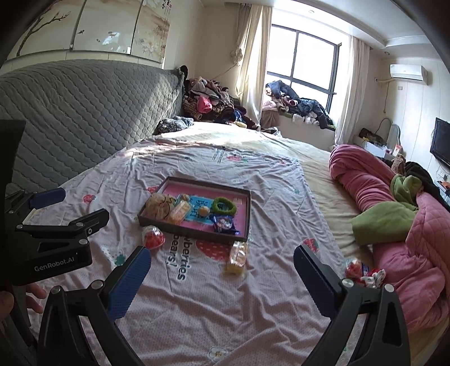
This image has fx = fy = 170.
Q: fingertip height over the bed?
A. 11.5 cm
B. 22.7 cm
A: B
